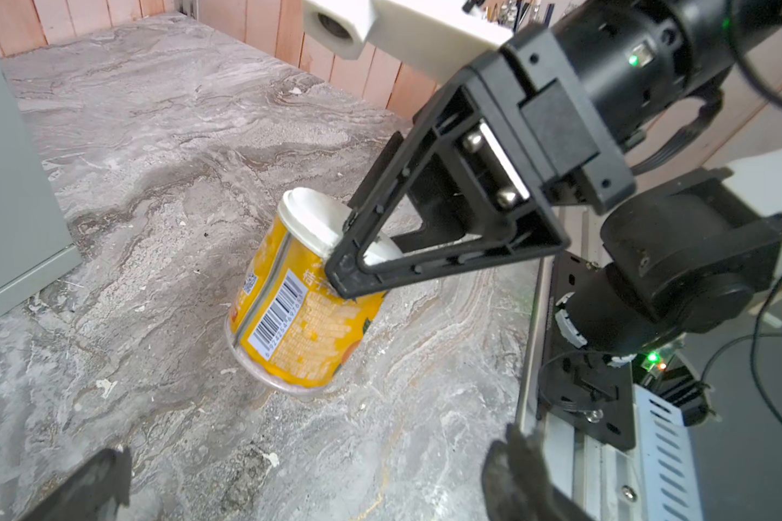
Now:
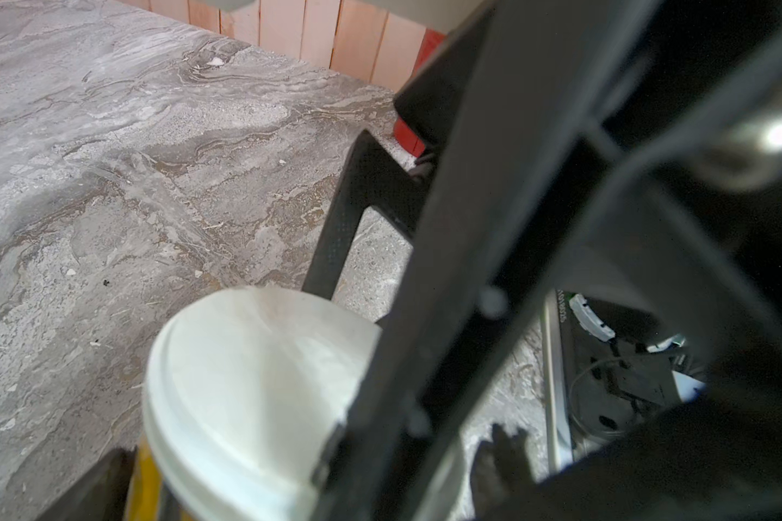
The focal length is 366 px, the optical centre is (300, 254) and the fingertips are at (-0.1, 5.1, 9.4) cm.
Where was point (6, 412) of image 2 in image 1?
[139, 301]
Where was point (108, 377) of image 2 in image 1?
[204, 294]
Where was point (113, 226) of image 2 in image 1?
[212, 198]
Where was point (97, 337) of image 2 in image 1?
[198, 268]
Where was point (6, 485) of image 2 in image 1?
[138, 343]
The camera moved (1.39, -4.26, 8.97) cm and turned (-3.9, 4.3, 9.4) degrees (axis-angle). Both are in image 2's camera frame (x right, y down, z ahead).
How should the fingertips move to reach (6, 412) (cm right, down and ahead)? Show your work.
Same point in image 1: (139, 301)
Lens distortion: small
With the camera's turn undone = (139, 301) rotated by (3.9, -4.3, -9.4) degrees = (115, 306)
Shift in x = 115 - 6 = 109 px
Pixels from centre = 115 - 300 = -185 px
Depth = (focal length · move right - pixels from centre · move ahead) / shift = (366 · 1.39 - (-185) · 8.97) / 109 = (508.74 - (-1659.45)) / 109 = 2168.19 / 109 = 19.9 cm
Right of the camera ≈ -16.0 cm
Down from the camera ≈ 8.0 cm
Offset = (right, down, depth) - fingertips = (-16.0, 8.0, 19.9) - (-0.1, 5.1, 9.4) = (-15.9, 2.9, 10.5) cm
Would the fingertips close on that exact spot? no
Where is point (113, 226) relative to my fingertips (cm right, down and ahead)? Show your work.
Same point in image 1: (212, 198)
Lens distortion: small
With the camera's turn undone = (212, 198) rotated by (3.9, -4.3, -9.4) degrees = (171, 189)
Shift in x = 171 - 113 = 58 px
Pixels from centre = 171 - 300 = -129 px
Depth = (focal length · move right - pixels from centre · move ahead) / shift = (366 · 1.39 - (-129) · 8.97) / 58 = (508.74 - (-1157.13)) / 58 = 1665.87 / 58 = 28.7 cm
Right of the camera = (x - centre x) · depth / focal length = (113 - 300) · 28.7 / 366 = -14.7 cm
Down from the camera = (y - centre y) · depth / focal length = (226 - 254) · 28.7 / 366 = -2.2 cm
Offset = (right, down, depth) - fingertips = (-14.7, -2.2, 28.7) - (-0.1, 5.1, 9.4) = (-14.6, -7.3, 19.3) cm
Would the fingertips close on that exact spot? no
